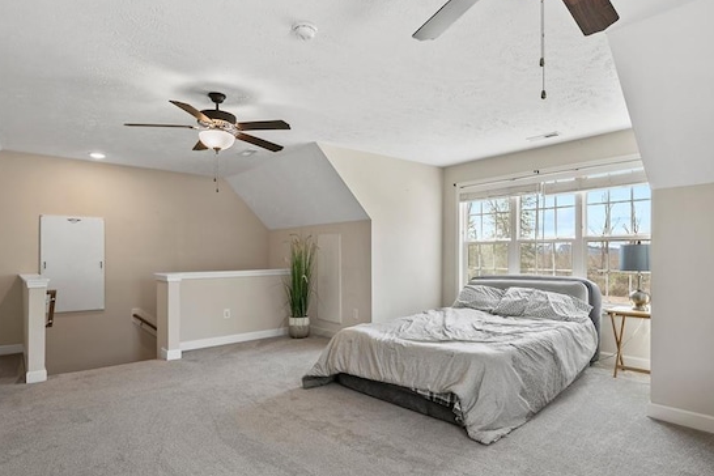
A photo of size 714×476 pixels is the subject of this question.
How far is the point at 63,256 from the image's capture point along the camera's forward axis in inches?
223

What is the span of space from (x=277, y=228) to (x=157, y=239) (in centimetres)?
183

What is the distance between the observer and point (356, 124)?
13.8 feet

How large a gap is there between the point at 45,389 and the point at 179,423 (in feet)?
5.55

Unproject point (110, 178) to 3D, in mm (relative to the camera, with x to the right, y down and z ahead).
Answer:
(-3359, -812, 6045)

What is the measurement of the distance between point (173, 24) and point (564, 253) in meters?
4.46

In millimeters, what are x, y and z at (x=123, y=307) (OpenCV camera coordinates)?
(-3228, 974, 6112)

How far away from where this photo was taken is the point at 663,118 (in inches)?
103

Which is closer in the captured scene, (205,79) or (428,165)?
(205,79)

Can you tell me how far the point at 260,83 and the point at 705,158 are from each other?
3.08m

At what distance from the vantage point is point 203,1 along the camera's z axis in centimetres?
218

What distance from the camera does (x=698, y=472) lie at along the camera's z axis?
85.2 inches

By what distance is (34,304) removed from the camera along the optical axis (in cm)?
405

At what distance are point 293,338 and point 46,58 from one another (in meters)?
4.11

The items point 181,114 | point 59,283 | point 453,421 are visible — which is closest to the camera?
point 453,421

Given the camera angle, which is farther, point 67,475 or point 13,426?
point 13,426

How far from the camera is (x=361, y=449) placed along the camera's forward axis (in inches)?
99.9

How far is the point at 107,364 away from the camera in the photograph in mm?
6030

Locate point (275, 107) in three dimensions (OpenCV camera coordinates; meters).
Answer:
(-0.70, -1.13, 3.76)

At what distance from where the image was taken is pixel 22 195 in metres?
5.49

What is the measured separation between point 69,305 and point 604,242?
6.58m

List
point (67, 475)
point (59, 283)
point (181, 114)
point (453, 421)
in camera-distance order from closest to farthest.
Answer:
point (67, 475) → point (453, 421) → point (181, 114) → point (59, 283)
